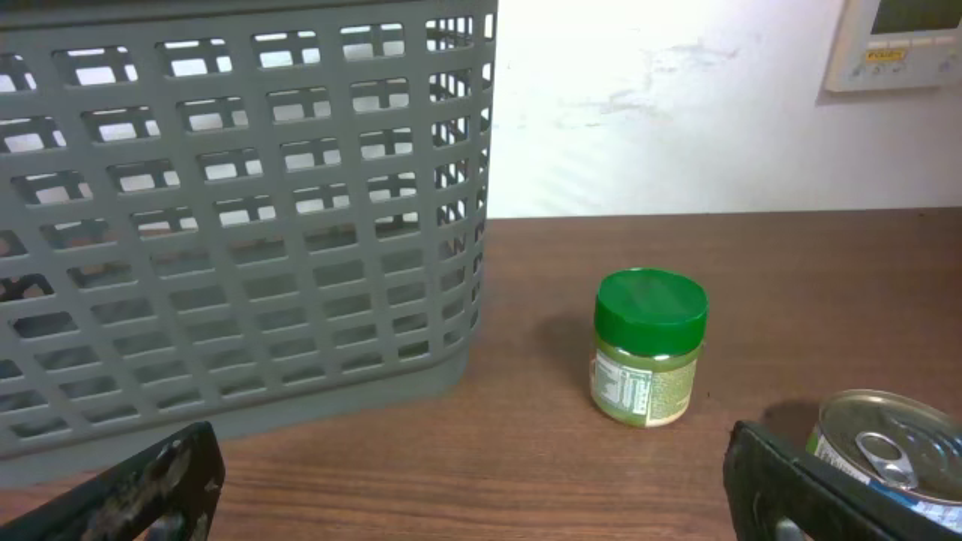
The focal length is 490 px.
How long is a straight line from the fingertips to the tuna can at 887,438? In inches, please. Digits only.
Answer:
11.1
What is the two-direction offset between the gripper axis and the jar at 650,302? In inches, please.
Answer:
right 4.1 and down 2.7
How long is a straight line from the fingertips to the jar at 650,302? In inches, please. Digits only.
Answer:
8.9
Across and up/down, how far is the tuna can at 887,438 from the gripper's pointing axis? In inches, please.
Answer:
right 8.7 and down 4.7
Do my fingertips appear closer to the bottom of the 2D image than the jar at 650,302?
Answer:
yes
